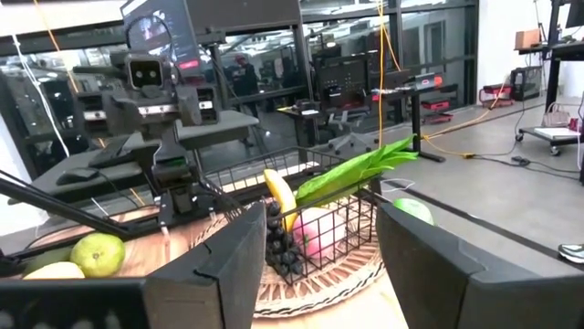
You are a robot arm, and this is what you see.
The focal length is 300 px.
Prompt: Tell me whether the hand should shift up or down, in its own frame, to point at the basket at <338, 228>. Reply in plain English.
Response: The gripper should go down.

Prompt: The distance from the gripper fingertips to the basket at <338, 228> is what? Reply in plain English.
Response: About 34.4 cm.

